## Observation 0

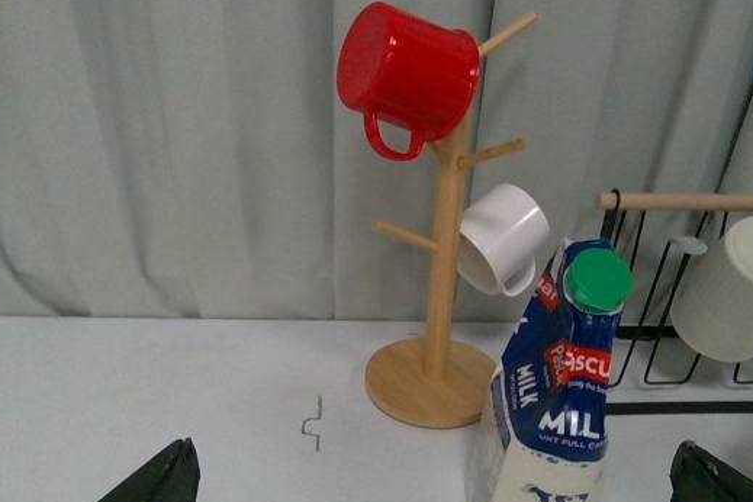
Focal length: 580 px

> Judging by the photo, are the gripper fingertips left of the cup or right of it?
Left
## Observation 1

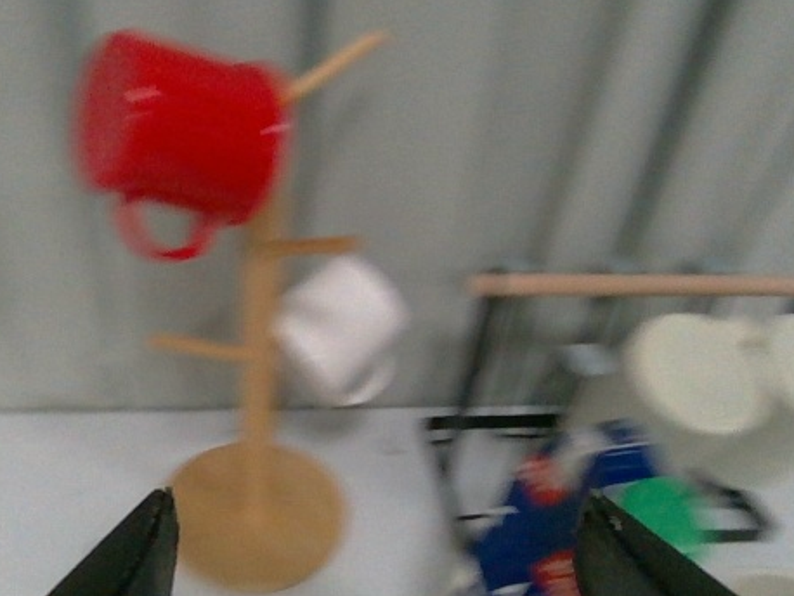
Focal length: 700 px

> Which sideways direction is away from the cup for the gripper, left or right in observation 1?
Right
